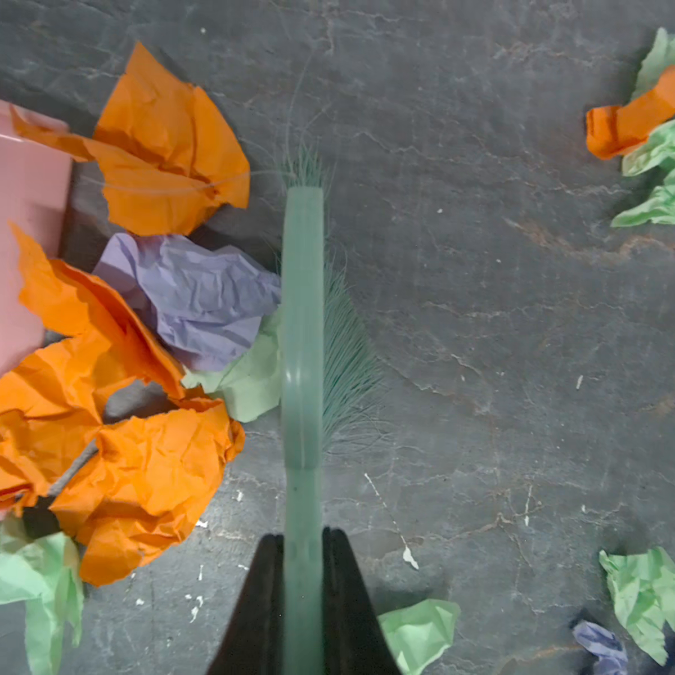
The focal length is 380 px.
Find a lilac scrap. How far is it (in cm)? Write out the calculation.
Location: (202, 296)
Endpoints: (109, 240), (255, 336)
Size in pixels = sqrt((255 - 109)**2 + (336 - 240)**2) = 175 px
Physical size ~ 6.6 cm
Distance from the camera = focal length * physical size / size in pixels = 380 * 6.6 / 175 = 14.3 cm
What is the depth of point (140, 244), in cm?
15.2
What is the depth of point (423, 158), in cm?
19.7
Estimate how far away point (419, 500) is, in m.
0.215
